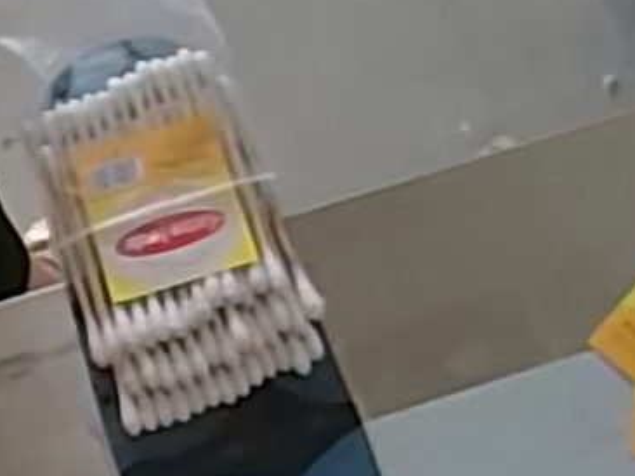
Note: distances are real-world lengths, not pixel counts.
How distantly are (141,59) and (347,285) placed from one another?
0.083 meters

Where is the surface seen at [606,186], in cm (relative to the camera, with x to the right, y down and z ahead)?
(7.7, -1.4, 37.3)

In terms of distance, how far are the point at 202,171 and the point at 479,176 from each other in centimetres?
7.7

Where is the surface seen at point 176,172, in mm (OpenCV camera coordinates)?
(-37, -17, 348)

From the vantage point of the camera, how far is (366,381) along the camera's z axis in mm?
351

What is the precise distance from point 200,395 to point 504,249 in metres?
0.091

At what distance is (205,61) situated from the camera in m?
0.358

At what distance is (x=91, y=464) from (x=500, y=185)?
0.133 meters

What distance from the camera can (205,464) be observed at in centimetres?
33.6

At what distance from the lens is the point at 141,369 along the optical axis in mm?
335

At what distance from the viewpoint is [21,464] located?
1.092 ft

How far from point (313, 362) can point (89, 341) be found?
58mm

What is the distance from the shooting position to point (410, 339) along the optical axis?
0.355 metres

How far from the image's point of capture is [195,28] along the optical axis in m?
0.365

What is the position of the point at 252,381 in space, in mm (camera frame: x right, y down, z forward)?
(-17, 36, 343)

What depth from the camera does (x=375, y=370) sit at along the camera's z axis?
352mm

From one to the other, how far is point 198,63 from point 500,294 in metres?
0.101

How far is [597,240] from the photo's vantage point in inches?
14.48
